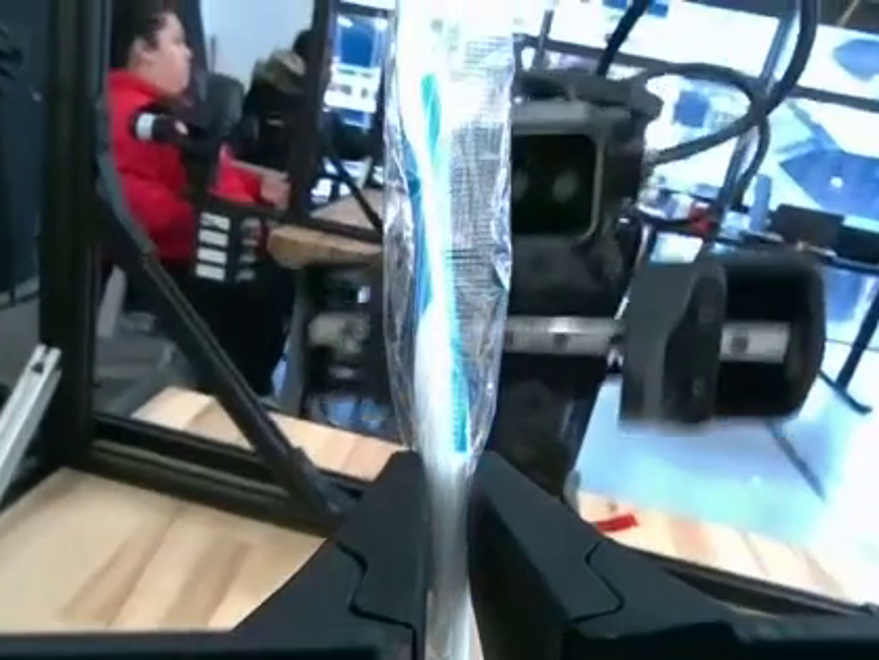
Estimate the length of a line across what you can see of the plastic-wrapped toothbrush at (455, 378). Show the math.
Real size: about 1.7 cm
Edge pixels: (392, 377), (495, 379)
Apparent size = sqrt((495 - 392)^2 + (379 - 377)^2) = 103 px
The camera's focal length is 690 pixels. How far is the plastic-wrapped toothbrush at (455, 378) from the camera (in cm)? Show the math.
Depth = focal length * real size / apparent size = 690 * 1.7 / 103 = 11.4 cm
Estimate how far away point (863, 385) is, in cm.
375.8
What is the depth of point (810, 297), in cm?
23.6
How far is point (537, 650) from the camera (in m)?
0.068
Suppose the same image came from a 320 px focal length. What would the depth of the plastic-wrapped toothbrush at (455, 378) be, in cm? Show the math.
Depth = focal length * real size / apparent size = 320 * 1.7 / 103 = 5.3 cm
